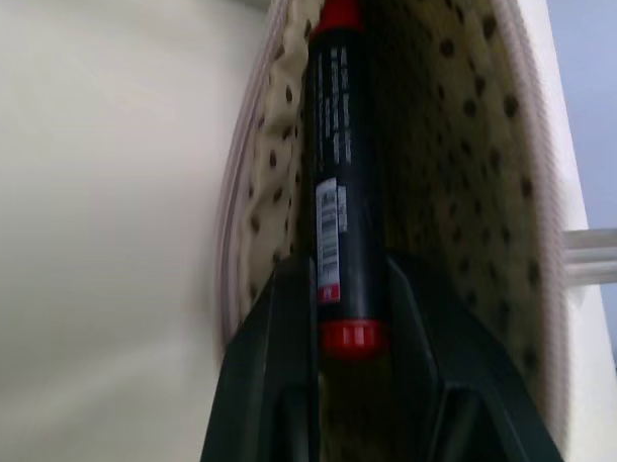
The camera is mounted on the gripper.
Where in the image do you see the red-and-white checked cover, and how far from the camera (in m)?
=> Not visible
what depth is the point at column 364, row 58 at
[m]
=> 0.112
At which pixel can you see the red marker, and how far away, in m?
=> column 342, row 205, 0.099m
